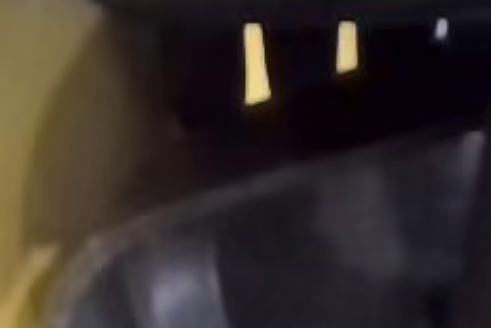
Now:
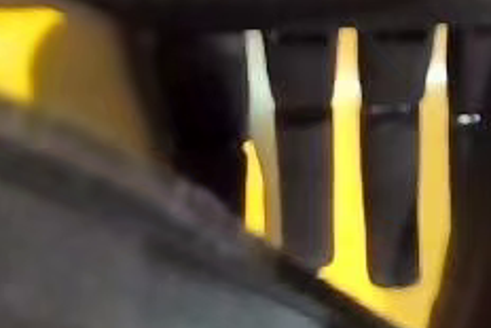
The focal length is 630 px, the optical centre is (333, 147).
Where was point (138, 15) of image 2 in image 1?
on the gripper
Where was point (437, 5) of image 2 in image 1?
on the gripper
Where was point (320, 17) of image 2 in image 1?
on the gripper
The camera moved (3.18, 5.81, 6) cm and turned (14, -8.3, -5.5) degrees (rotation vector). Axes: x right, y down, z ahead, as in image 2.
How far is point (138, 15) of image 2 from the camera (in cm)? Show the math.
In image 1: it moves with the camera, so can't triangulate
Depth ~ 7.4 cm
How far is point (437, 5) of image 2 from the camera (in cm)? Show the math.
In image 1: it moves with the camera, so can't triangulate
Depth ~ 6.7 cm
